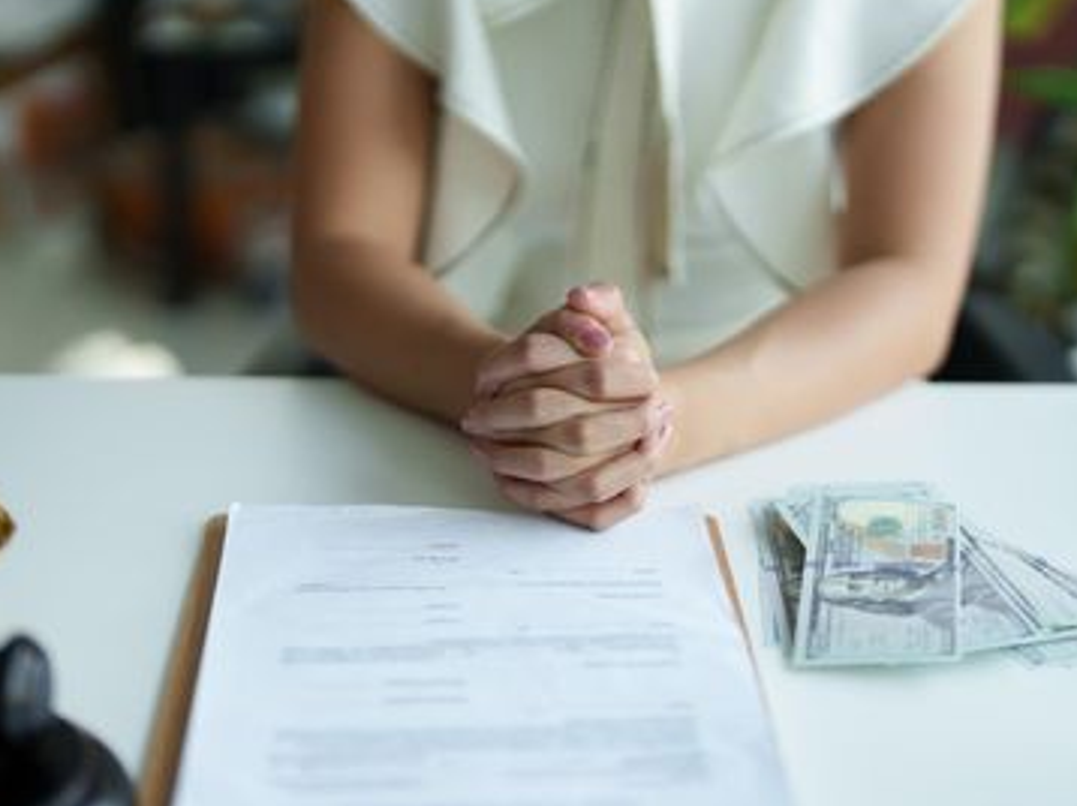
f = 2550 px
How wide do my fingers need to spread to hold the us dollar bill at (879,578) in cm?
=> 6.6 cm.
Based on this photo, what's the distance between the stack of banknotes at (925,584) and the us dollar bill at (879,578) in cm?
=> 1.9 cm.
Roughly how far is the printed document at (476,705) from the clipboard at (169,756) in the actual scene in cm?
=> 11.3 cm.
